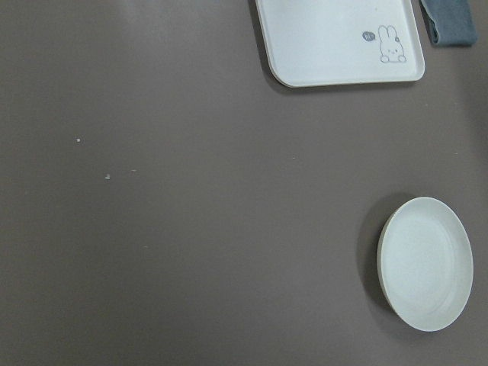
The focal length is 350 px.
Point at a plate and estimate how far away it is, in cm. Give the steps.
Pixel: (424, 248)
Opposite edges: (425, 197), (425, 330)
Size in pixels = 330 - 197 = 133 px
Actual size ≈ 19.7 cm
Depth = focal length · actual size / size in pixels = 350 · 19.7 / 133 = 51.8 cm
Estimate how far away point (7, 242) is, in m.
0.340
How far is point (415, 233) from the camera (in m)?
0.559
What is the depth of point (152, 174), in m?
0.405
